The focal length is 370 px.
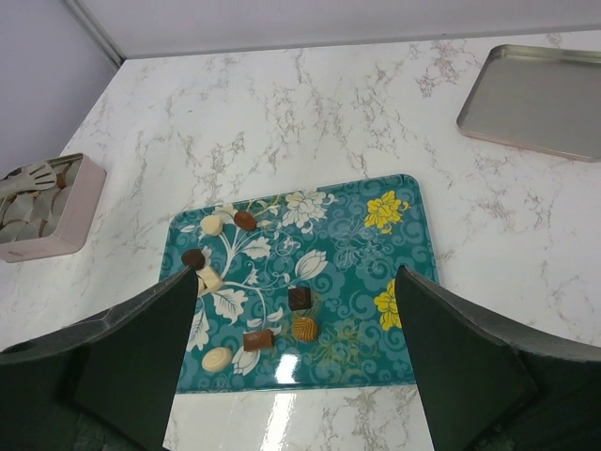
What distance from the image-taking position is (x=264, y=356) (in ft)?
1.452

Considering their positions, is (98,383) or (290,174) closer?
(98,383)

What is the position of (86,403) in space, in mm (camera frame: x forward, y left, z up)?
(73, 43, -36)

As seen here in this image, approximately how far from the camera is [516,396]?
0.219ft

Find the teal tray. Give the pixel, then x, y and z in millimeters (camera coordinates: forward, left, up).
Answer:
(376,272), at (452, -95, -57)

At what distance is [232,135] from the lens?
0.656 m

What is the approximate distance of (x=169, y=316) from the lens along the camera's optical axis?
118 mm

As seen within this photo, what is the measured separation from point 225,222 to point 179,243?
0.080 meters

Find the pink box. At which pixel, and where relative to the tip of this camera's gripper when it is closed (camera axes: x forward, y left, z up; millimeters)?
(56, 240), offset (442, 391, -2)

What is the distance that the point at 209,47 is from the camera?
0.843 m

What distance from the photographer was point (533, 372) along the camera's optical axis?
6.2cm

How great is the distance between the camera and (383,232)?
476 mm

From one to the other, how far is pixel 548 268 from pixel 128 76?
91.7 centimetres

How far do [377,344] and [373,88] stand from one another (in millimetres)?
417

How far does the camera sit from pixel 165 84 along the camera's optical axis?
801 millimetres

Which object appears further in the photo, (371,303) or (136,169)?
(136,169)

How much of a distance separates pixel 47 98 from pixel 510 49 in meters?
0.927

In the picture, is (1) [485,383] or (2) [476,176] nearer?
(1) [485,383]

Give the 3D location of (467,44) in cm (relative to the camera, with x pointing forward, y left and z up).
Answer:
(60.2, -27.9, 30.1)
